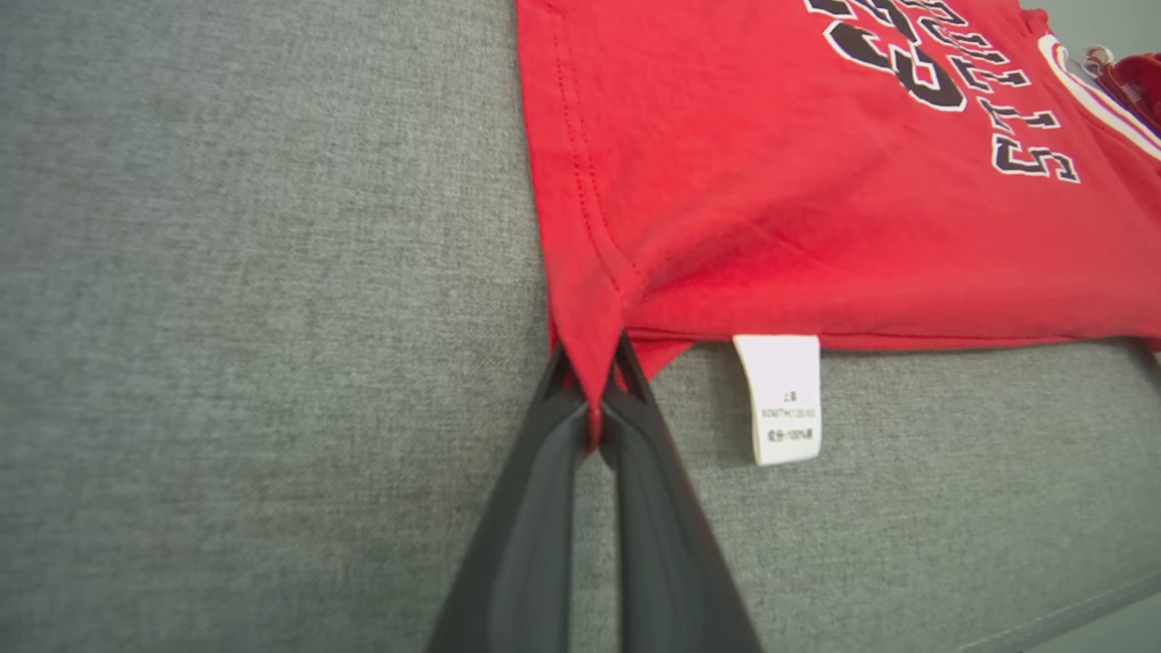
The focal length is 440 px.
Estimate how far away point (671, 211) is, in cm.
11.8
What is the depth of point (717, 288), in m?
0.117
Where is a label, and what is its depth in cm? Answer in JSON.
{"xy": [784, 399], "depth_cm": 10.7}
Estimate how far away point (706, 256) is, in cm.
11.4
